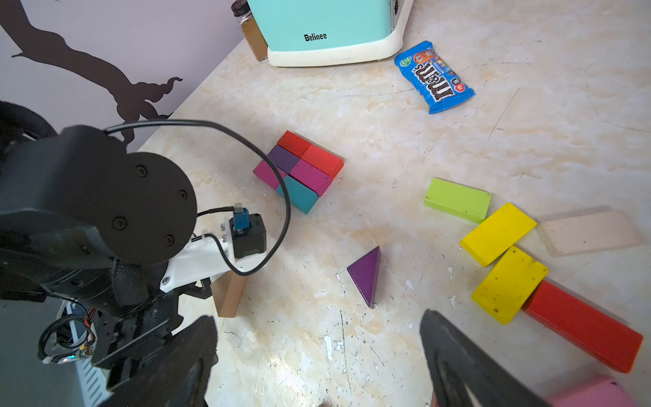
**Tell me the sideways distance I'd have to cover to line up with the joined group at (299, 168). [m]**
0.030 m left.

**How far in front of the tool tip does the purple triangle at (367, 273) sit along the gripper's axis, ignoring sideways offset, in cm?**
11.5 cm.

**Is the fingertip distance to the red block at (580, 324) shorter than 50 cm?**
Yes.

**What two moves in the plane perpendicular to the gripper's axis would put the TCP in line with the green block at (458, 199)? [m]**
0.154 m right, then 0.028 m down.

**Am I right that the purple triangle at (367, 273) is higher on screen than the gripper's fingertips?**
Yes.

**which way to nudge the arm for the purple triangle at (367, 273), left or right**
Right.

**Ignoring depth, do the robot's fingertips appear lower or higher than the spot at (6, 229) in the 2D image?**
Lower.

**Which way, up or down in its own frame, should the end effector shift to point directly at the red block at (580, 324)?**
Down.

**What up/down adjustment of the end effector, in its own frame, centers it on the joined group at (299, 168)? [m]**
0.032 m down.

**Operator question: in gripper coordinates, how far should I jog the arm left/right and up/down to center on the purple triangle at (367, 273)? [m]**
0.049 m right, then 0.084 m down.

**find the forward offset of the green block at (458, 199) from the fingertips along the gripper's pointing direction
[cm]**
16.2 cm.

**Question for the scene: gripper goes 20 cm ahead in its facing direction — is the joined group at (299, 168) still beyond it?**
Yes.

